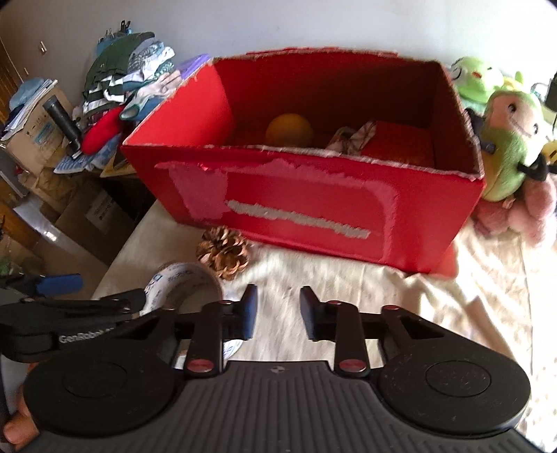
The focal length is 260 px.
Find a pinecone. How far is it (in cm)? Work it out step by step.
Location: (223, 249)
Opposite edges: (203, 233), (244, 267)
Size in the image = √((244 − 203)² + (267 − 233)²) = 53 px
Physical size ≈ 5.1 cm
Distance from the camera = focal length × physical size ÷ size in the image = 260 × 5.1 ÷ 53 = 25.0 cm
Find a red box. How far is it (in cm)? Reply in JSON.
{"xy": [198, 154], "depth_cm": 17.7}
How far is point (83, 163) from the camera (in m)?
0.529
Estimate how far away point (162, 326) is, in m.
0.074
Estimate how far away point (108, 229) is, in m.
1.182
